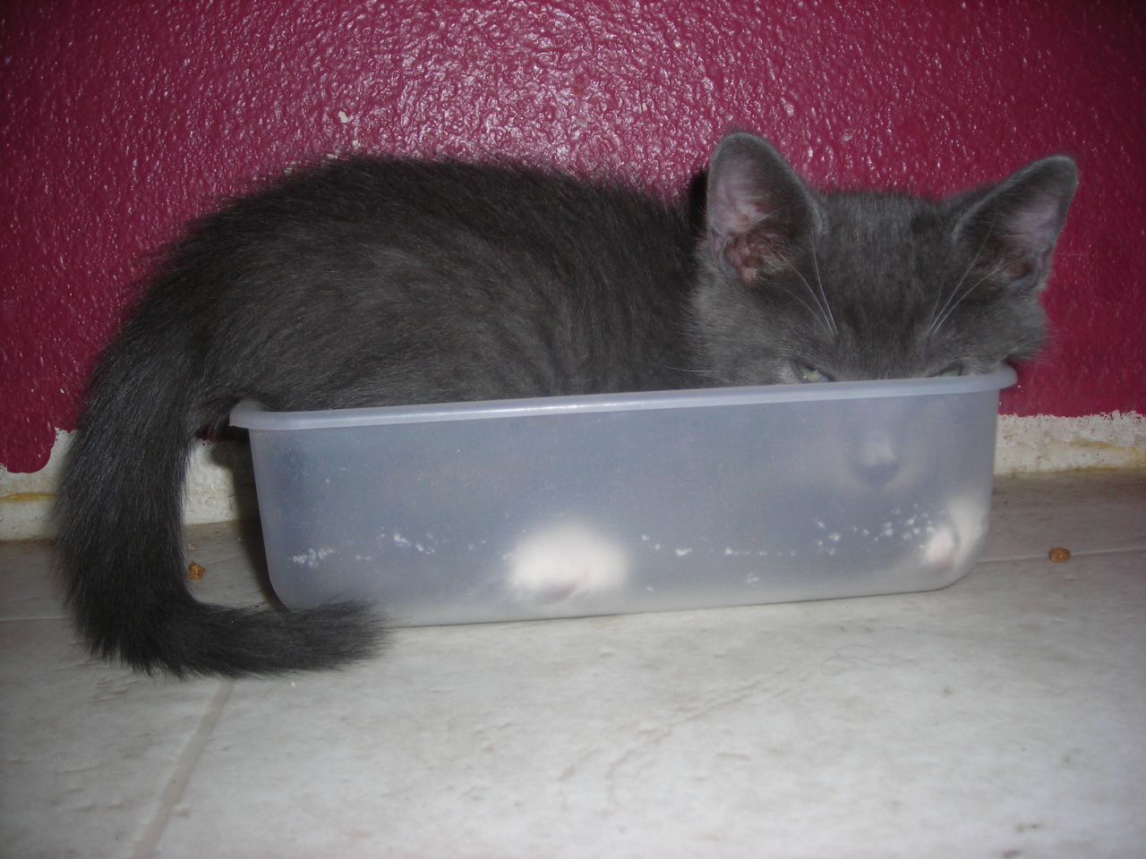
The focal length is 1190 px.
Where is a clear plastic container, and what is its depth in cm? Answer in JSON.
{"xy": [626, 501], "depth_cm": 30.5}
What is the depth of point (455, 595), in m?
0.311
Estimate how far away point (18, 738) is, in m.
0.273
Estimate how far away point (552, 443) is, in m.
0.299
